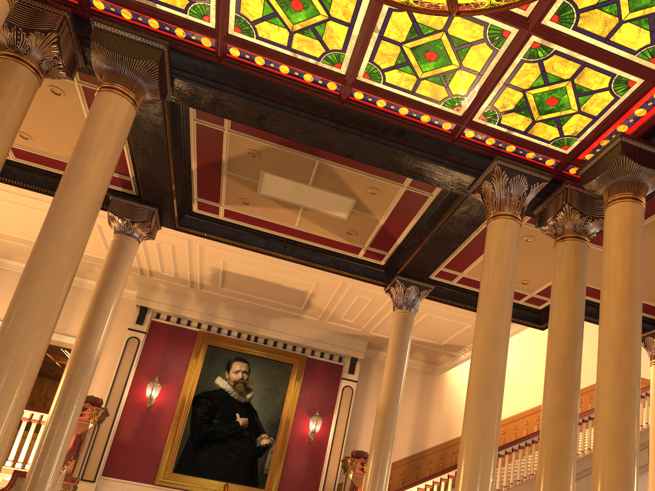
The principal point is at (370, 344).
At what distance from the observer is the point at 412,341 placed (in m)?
12.8

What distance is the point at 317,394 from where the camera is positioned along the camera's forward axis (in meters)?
13.0

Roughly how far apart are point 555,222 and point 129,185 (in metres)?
5.96

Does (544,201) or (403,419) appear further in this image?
(403,419)

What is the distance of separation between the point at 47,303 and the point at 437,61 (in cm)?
392

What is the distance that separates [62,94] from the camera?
638cm

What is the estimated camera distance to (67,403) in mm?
7049

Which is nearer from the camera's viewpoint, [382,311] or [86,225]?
[86,225]

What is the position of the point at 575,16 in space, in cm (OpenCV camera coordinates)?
(160, -263, 445)

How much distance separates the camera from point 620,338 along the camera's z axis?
4.76 m

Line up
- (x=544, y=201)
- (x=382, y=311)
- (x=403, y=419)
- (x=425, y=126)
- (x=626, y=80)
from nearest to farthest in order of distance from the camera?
(x=626, y=80) → (x=425, y=126) → (x=544, y=201) → (x=382, y=311) → (x=403, y=419)

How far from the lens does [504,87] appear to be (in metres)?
5.25

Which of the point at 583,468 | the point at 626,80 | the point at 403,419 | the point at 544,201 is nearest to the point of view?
the point at 626,80

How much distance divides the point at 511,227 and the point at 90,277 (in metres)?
10.1

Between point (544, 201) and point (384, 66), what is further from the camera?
point (544, 201)

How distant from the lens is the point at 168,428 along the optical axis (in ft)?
39.2

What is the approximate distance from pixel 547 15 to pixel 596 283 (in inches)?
194

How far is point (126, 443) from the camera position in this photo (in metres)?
11.6

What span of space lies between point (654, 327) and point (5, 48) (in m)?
9.12

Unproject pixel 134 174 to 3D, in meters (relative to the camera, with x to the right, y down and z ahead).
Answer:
(-3.33, -2.37, 7.75)

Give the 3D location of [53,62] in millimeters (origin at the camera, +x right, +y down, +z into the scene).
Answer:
(-2877, -2524, 4971)

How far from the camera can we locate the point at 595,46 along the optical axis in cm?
467

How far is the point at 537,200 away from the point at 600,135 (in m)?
0.98
